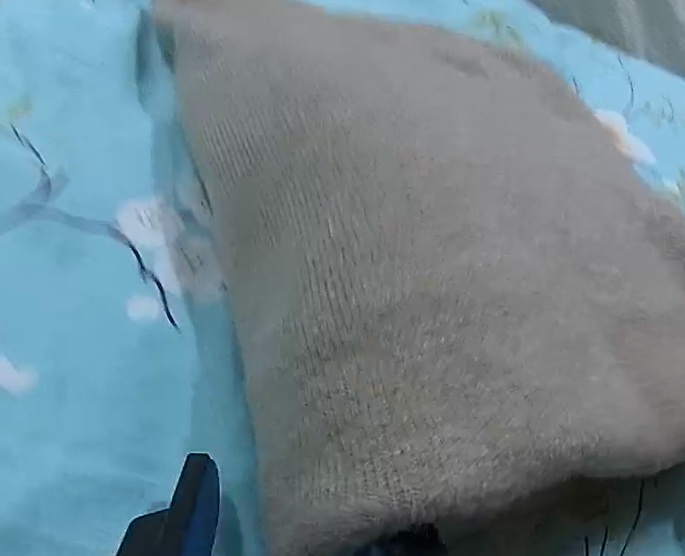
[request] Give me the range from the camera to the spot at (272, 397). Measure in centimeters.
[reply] 13.4 centimeters
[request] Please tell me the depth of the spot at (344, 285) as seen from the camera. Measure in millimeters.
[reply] 141 millimeters
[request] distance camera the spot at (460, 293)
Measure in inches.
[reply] 5.4 inches
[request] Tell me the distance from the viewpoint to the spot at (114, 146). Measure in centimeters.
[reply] 21.3 centimeters
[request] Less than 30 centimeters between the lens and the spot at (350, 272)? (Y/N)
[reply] Y
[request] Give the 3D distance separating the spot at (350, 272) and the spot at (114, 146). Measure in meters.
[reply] 0.133 meters
